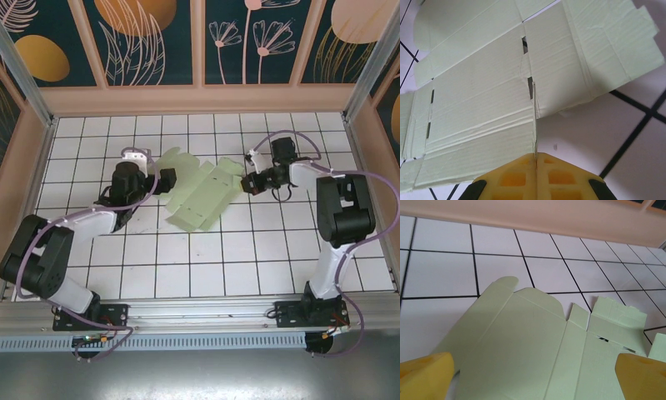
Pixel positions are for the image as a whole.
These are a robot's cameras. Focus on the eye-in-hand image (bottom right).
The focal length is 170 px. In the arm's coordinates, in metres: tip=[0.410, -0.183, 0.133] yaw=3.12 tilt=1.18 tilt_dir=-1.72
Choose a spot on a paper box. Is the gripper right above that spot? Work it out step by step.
Paper box: pixel (537, 354)
Where the gripper would land: (500, 398)
Offset right in the image ≈ 0.045 m
Offset up in the image ≈ 0.057 m
Image right, in the arm's axes = (cos(yaw), sin(yaw)) = (cos(3.12), sin(3.12)) = (-1.000, 0.022)
Image up, in the arm's axes = (-sin(yaw), cos(yaw)) = (-0.022, -1.000)
Move = offset right × image right + offset up × image up = 0.045 × (-1.000, 0.022) + 0.057 × (-0.022, -1.000) = (-0.046, -0.056) m
Goal = tip + move = (0.410, -0.183) + (-0.046, -0.056) = (0.364, -0.239) m
Distance to move = √((-0.046)² + (-0.056)²) = 0.072 m
Lined up (within 0.02 m)? 0.072 ≥ 0.02, so no
